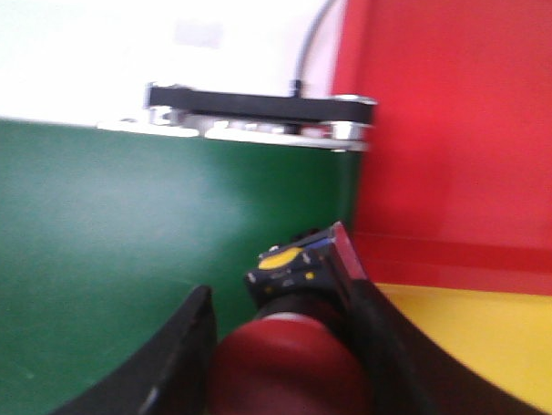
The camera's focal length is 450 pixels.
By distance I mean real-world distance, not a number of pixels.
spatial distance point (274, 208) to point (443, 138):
13.5 cm
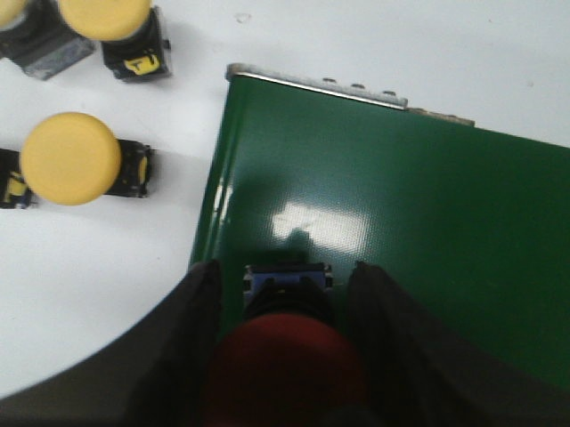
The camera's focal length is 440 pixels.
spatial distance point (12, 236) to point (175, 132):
10.7 cm
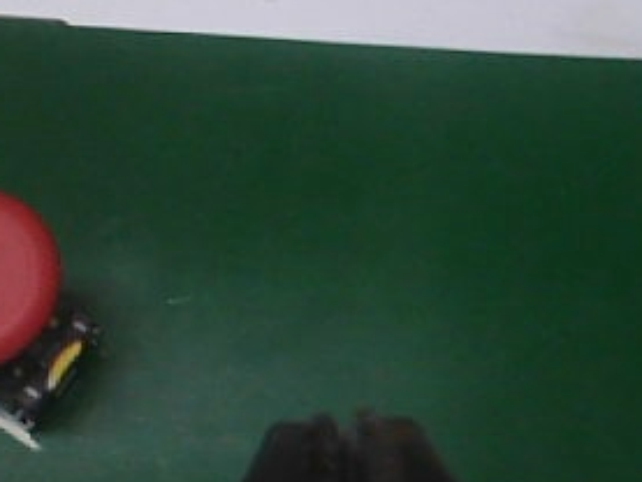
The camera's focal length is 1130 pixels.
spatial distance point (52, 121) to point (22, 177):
1.8 cm
